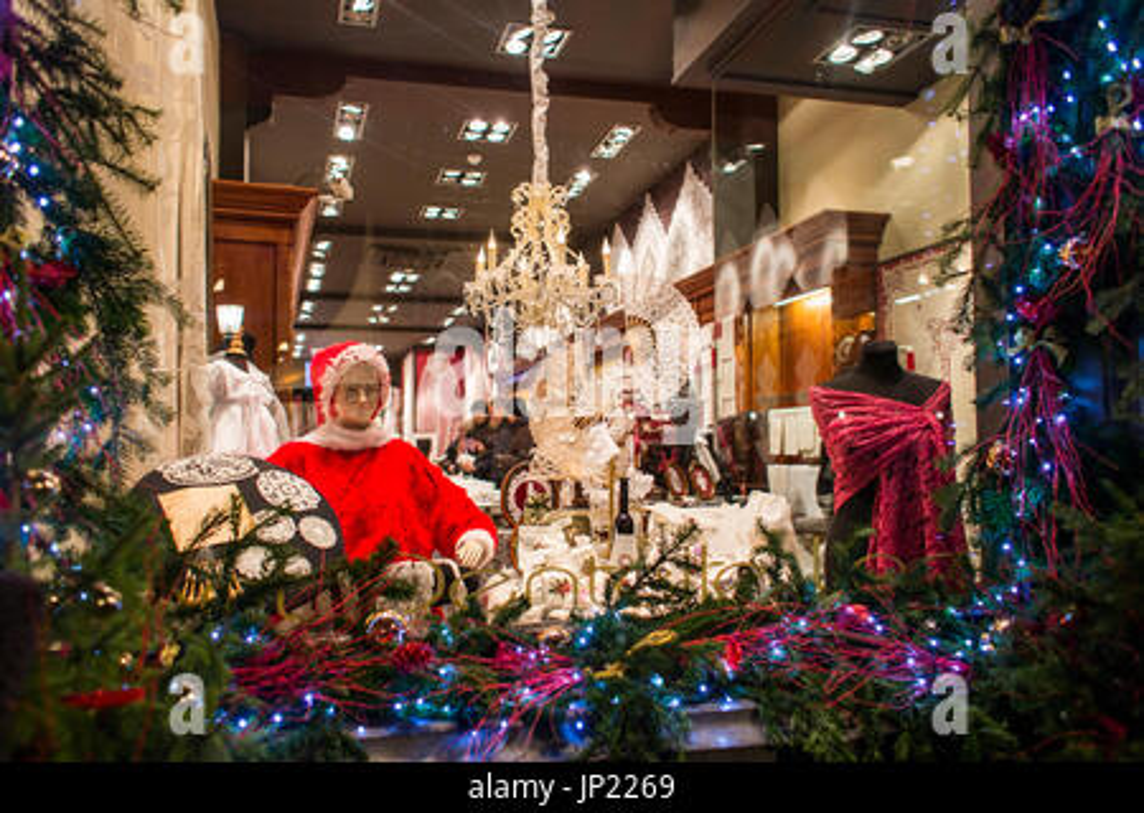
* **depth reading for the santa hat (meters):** 3.62
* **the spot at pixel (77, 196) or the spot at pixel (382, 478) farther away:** spot at pixel (382, 478)
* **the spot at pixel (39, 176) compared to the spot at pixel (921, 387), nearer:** spot at pixel (39, 176)
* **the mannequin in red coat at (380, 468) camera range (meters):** 3.60
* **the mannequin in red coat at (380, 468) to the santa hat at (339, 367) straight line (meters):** 0.35
